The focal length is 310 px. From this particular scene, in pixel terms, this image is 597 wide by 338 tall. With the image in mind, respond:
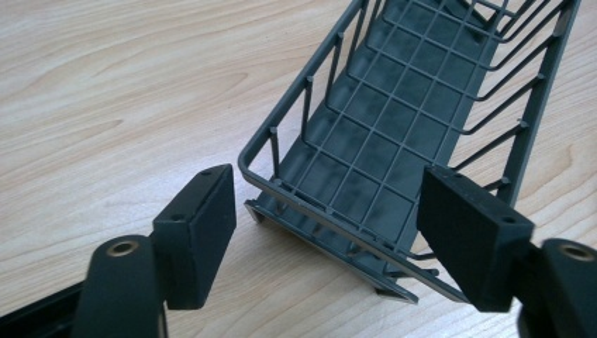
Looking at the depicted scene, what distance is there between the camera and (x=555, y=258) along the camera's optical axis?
0.198ft

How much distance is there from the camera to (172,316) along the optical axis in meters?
0.18

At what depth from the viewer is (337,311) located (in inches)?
7.34

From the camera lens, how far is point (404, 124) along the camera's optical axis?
209 millimetres

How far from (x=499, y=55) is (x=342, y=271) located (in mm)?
226

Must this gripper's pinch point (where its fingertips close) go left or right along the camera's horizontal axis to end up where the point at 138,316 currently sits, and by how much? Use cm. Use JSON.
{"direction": "left", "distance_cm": 3.6}

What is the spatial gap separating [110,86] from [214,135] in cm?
9.1

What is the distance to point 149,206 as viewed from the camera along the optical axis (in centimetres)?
20.2

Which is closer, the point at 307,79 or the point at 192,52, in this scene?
the point at 307,79

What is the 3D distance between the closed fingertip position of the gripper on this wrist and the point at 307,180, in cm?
7.7

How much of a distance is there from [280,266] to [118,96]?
174 millimetres

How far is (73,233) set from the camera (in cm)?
19.3

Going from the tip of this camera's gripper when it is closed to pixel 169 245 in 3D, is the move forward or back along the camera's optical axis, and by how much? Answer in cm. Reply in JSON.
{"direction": "back", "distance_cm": 4.4}

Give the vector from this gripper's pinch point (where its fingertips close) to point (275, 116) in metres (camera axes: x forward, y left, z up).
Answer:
(0.002, 0.018, 0.027)

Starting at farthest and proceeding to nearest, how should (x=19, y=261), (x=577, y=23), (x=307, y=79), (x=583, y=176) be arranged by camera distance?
(x=577, y=23), (x=583, y=176), (x=19, y=261), (x=307, y=79)

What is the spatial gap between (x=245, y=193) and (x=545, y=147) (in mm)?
228

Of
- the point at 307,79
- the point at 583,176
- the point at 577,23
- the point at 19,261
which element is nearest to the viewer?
the point at 307,79

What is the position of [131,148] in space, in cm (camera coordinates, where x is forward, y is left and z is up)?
(21.5, 11.8, 1.5)

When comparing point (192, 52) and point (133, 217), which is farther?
point (192, 52)

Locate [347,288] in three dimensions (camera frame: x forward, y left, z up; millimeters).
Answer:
(191, -30, -74)

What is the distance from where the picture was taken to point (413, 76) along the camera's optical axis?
222mm

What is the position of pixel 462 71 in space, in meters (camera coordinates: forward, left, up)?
(0.227, -0.123, 0.073)

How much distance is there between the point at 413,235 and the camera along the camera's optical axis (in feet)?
0.61

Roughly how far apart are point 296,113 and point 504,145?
0.530 feet

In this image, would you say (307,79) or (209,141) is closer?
(307,79)

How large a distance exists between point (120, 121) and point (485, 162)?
0.27 m

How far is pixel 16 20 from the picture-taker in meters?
0.25
